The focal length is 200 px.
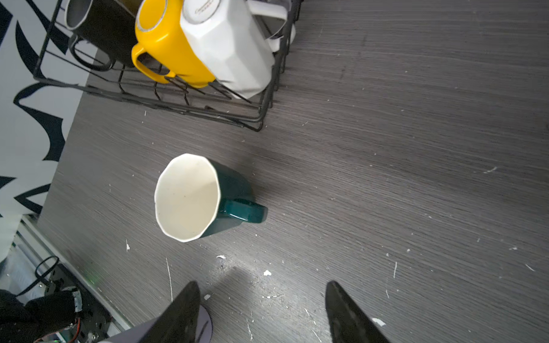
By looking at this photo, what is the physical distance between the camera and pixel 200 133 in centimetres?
34.7

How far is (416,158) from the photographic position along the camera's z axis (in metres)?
0.242

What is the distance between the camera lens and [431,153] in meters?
0.238

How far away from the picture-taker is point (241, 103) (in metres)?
0.324

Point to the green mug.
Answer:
[203, 199]

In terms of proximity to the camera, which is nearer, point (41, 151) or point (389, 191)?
point (389, 191)

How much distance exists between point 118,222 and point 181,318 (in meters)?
0.419

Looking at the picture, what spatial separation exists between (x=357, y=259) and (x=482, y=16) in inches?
11.58

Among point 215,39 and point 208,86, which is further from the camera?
point 208,86

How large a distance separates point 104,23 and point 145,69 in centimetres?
10.4

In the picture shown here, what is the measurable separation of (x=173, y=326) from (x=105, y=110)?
55.1 centimetres

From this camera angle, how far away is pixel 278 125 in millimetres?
303

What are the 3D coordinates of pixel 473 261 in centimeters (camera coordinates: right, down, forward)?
(20.0, 8.4, 21.2)

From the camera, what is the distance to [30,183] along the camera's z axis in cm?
46.6

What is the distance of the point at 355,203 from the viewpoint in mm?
255

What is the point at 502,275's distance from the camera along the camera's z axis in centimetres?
20.4

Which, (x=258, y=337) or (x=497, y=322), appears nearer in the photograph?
(x=497, y=322)

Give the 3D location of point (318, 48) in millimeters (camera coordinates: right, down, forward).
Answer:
(63, -166, 301)
